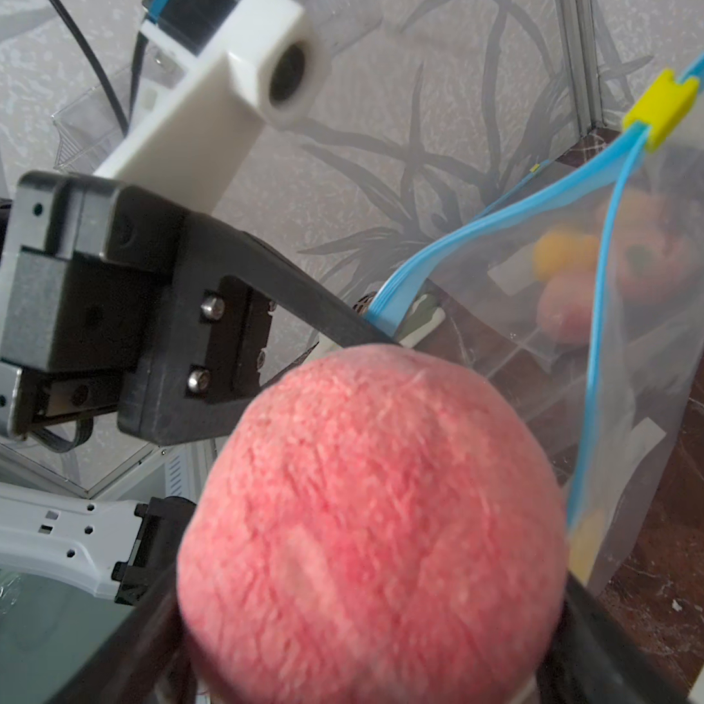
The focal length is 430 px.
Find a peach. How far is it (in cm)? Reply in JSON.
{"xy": [375, 518], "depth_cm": 6.3}
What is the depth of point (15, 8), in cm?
43.3
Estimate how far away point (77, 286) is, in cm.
11.2
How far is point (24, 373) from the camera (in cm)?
10.9
